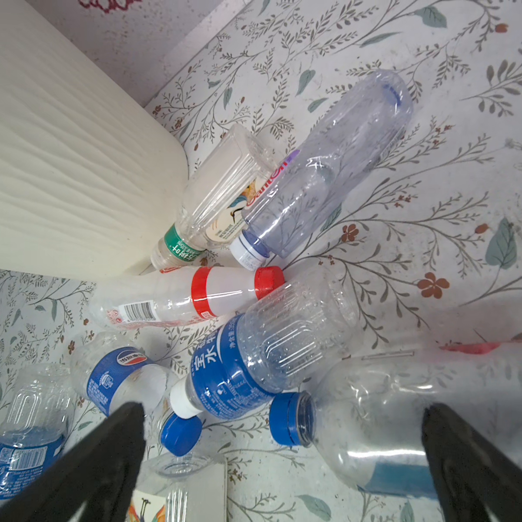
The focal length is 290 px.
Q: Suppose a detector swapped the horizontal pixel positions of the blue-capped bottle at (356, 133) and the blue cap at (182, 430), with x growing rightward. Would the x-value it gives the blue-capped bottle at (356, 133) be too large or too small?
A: too small
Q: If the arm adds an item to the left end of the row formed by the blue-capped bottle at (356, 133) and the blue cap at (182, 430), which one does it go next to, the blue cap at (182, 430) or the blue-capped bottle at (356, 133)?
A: the blue cap
